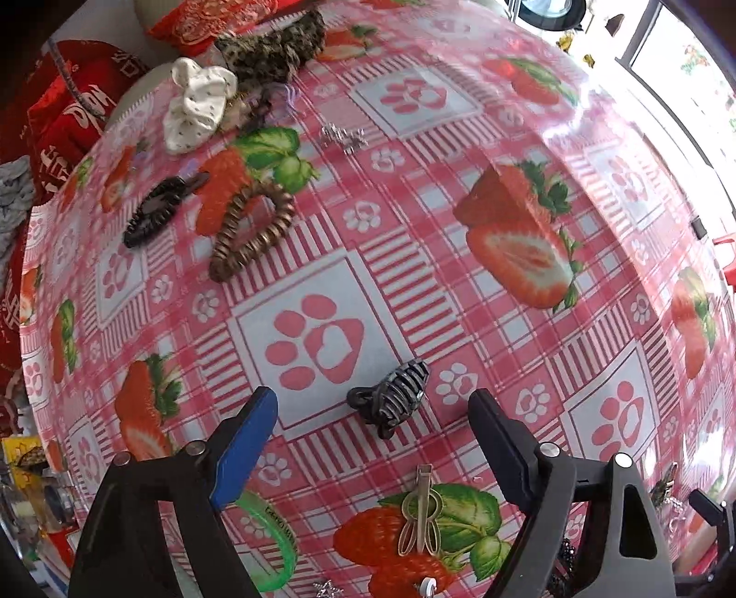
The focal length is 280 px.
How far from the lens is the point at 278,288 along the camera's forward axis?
0.135 m

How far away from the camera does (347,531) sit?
111 mm

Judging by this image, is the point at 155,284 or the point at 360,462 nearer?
the point at 360,462

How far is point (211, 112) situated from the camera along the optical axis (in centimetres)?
14.5

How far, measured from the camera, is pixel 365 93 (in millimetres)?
157

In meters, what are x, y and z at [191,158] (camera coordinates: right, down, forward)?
(-0.138, -0.119, 0.161)

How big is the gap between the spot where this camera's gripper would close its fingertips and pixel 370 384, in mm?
8

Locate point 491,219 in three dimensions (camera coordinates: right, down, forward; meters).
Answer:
(0.063, -0.049, 0.132)

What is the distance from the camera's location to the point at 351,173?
5.66 inches

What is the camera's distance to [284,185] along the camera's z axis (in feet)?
0.480

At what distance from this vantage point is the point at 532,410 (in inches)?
4.49

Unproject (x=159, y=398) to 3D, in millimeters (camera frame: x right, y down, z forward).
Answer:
(-127, 50, 130)

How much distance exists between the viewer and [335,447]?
4.70 inches

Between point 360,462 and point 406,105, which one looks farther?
point 406,105

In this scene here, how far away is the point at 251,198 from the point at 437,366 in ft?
0.410

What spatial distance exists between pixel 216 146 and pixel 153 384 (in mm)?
171

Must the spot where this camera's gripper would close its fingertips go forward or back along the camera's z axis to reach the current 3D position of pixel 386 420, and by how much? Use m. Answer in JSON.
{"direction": "back", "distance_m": 0.023}

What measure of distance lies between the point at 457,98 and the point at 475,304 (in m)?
0.148

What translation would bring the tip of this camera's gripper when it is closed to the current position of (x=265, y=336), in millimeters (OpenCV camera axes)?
(-51, -24, 0)

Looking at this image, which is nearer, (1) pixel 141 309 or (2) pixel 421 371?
(2) pixel 421 371

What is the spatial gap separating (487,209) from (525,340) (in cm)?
7.0

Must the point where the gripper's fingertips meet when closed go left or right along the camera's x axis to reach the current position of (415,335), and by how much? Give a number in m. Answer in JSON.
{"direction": "right", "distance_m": 0.020}

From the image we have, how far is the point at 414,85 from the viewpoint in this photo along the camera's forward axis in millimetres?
155

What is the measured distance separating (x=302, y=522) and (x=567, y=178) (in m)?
0.250

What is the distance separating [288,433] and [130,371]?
0.400ft
